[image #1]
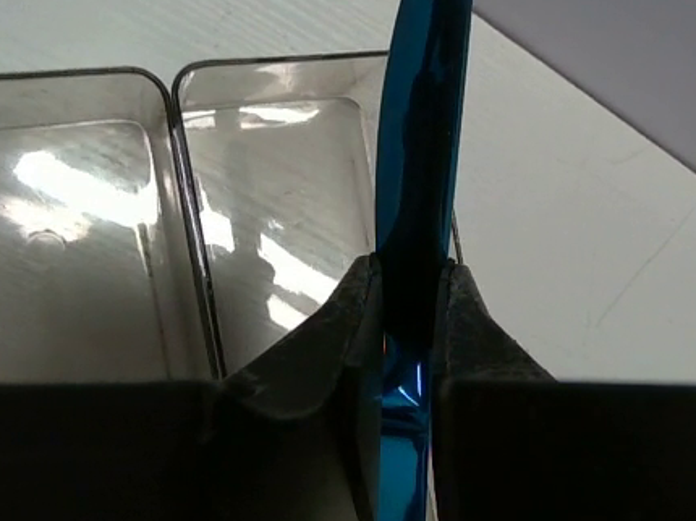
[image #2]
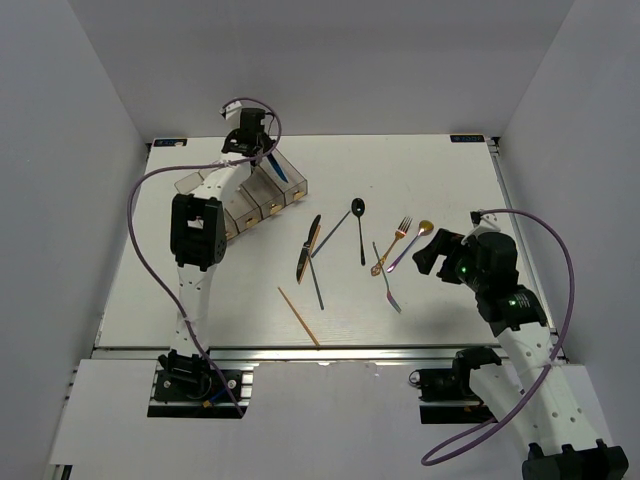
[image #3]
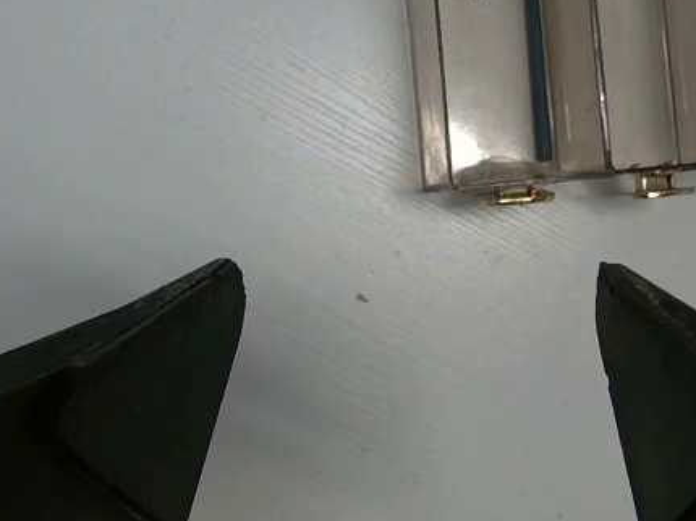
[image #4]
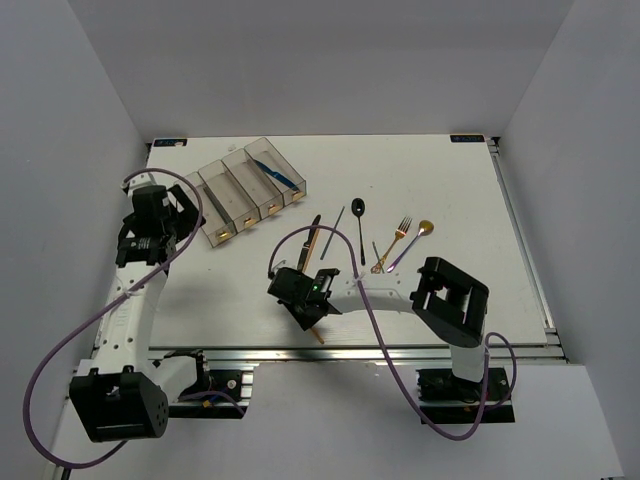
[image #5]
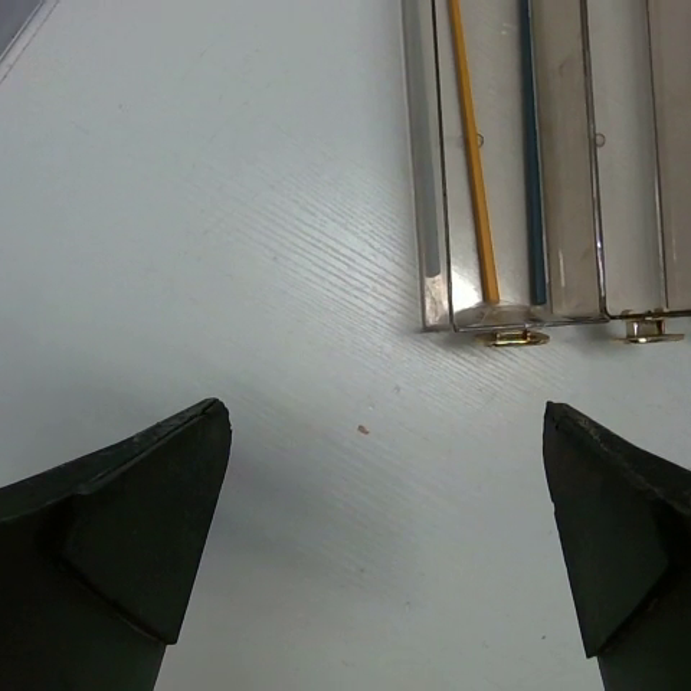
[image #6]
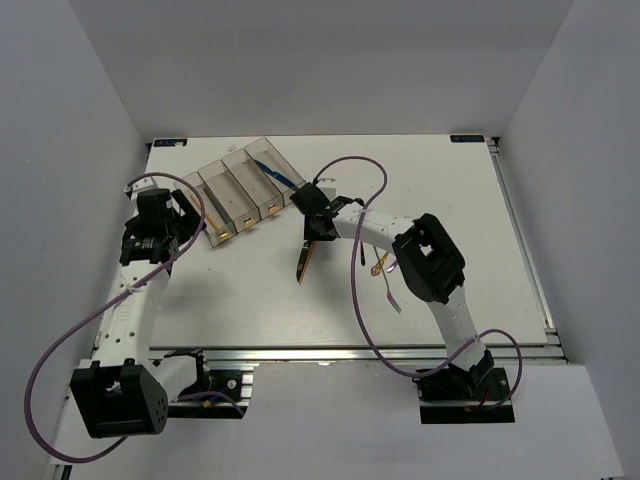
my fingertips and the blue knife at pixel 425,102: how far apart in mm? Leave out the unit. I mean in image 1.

44

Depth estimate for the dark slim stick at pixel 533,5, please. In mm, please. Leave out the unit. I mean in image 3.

363

